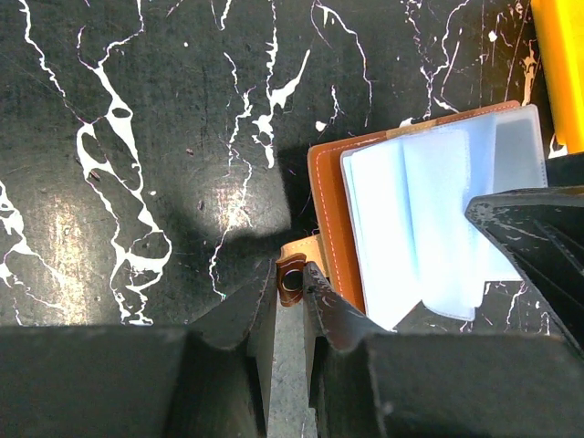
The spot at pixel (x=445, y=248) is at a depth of 17.1 cm.
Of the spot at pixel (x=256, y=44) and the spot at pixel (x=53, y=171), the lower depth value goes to the spot at pixel (x=53, y=171).
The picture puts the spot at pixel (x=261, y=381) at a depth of 8.0 cm.
